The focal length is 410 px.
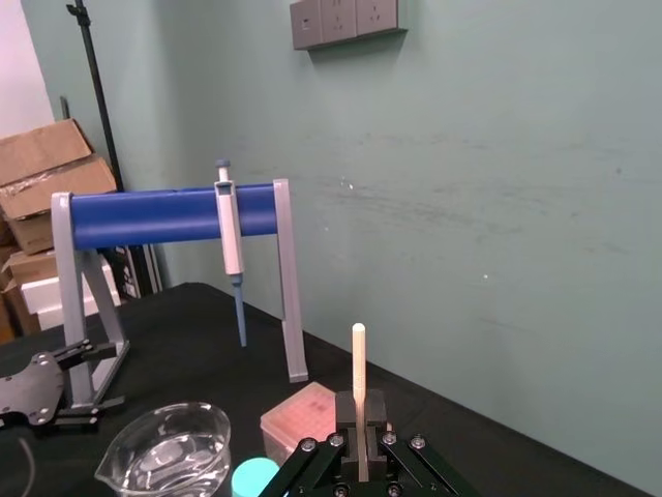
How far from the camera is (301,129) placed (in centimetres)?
96.6

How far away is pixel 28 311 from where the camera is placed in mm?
1536

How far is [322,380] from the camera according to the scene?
1.901 feet

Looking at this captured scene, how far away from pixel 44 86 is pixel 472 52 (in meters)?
2.54

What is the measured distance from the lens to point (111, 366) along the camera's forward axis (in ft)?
1.98

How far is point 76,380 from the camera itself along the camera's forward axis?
52.0 cm

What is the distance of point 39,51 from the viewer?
2154 millimetres

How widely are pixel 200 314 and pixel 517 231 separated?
597mm

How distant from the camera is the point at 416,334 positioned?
90.4 centimetres

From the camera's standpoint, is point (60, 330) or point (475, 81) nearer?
point (475, 81)

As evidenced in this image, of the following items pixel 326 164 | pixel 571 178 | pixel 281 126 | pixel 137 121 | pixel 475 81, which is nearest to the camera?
pixel 571 178

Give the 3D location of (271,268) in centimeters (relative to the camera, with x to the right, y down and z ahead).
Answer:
(-18.9, 4.0, 121.5)

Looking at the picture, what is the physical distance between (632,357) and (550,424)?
206 mm

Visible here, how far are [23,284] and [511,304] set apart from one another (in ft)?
5.64

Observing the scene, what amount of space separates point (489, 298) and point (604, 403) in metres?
0.24

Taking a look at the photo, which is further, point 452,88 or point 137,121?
point 137,121

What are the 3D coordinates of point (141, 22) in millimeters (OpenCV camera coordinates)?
(-643, -773, 1339)

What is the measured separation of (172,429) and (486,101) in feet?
2.10

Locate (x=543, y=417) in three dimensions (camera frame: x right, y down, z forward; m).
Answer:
(0.386, 0.302, 0.749)

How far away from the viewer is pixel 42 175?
62.09 inches

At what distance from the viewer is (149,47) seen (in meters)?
1.35

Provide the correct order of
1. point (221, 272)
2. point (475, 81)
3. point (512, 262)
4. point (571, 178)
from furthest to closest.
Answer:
1. point (221, 272)
2. point (512, 262)
3. point (475, 81)
4. point (571, 178)

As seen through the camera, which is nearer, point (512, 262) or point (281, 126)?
point (512, 262)
